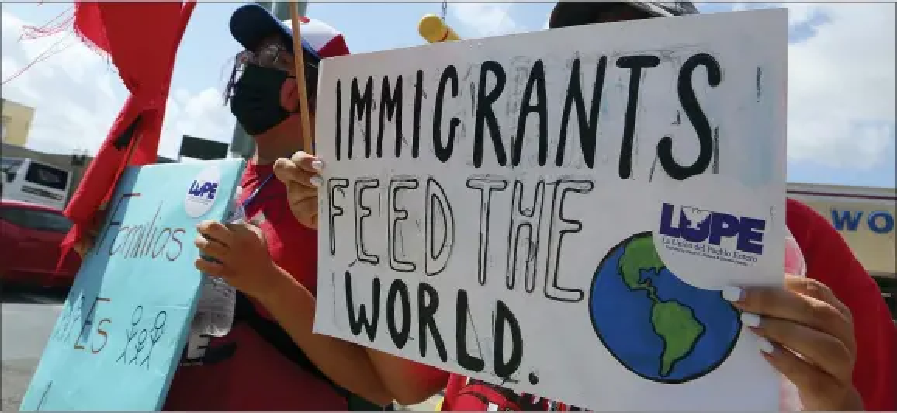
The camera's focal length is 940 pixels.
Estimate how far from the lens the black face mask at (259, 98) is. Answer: 1.37 m.
